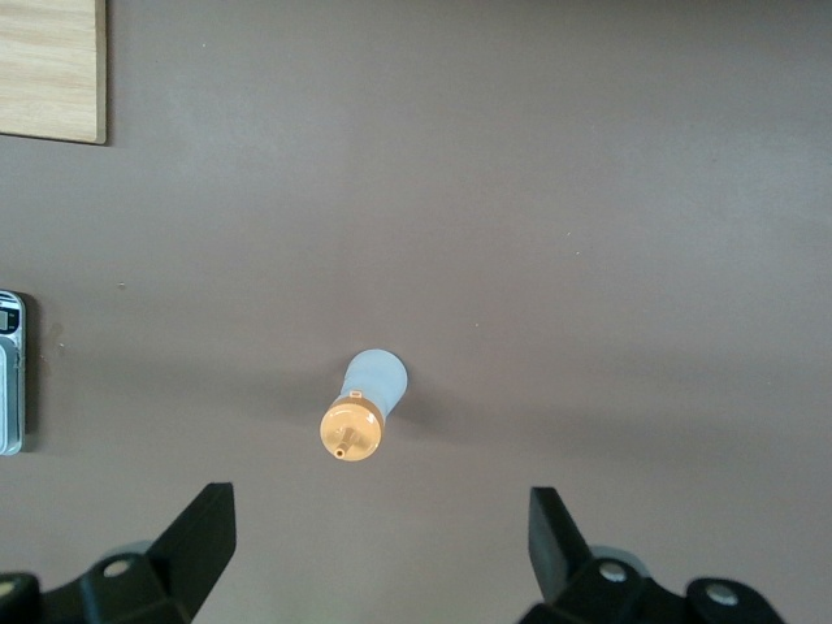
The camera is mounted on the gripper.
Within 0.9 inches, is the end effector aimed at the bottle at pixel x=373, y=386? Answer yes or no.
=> no
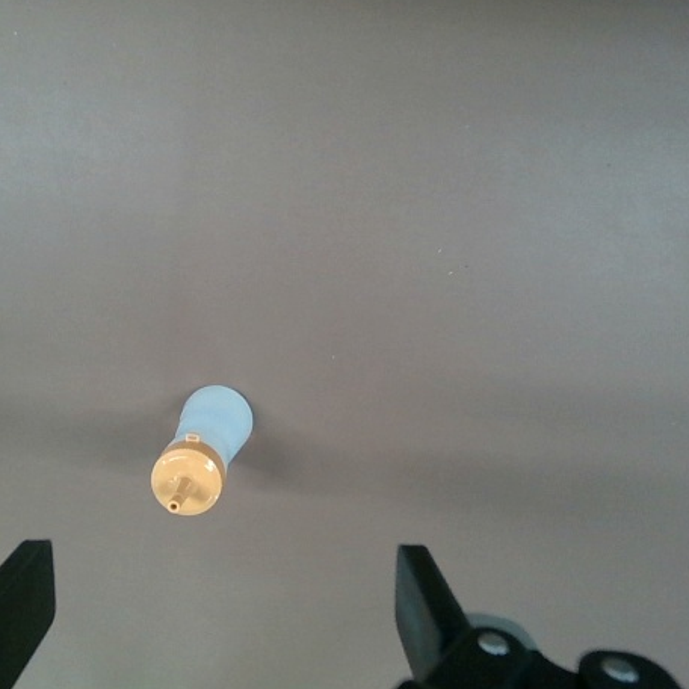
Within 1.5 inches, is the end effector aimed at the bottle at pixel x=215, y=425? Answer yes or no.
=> no
